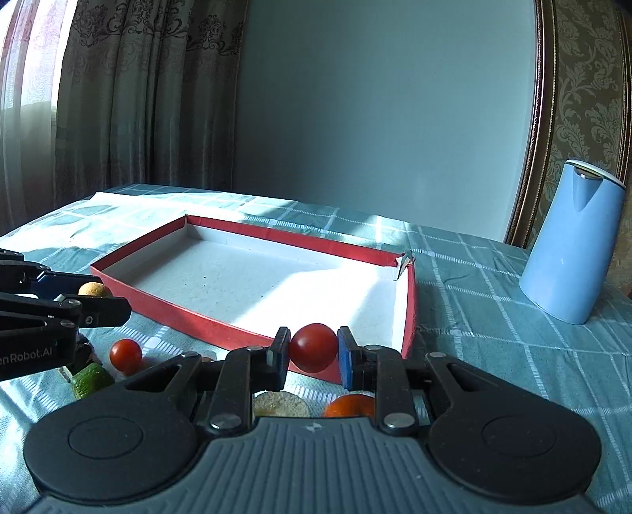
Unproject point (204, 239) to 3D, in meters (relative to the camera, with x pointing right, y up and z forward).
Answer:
(-0.156, 0.035, 0.409)

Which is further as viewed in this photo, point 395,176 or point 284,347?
point 395,176

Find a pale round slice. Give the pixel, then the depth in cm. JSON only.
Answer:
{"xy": [281, 404], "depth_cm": 15.7}

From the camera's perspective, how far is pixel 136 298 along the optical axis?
23.5cm

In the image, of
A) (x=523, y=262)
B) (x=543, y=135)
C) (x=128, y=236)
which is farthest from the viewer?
(x=543, y=135)

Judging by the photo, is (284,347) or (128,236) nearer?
(284,347)

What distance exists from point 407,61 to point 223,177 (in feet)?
3.15

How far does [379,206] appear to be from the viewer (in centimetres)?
110.2

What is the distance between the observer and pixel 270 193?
1.30 m

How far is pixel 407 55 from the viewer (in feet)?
2.76

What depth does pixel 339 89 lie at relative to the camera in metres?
1.00

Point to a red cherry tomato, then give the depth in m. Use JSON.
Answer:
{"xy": [314, 348], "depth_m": 0.125}

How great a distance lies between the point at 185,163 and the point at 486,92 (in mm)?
1194

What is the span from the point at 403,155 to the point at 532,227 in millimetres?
526

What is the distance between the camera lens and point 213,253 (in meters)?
0.38

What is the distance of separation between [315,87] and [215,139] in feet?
1.69

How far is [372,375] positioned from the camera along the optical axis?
3.61 inches

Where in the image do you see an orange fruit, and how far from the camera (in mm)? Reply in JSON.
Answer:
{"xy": [350, 406], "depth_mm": 160}

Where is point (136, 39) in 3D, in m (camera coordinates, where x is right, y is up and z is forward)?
(-0.568, 0.724, 0.619)

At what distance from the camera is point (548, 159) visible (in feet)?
2.17
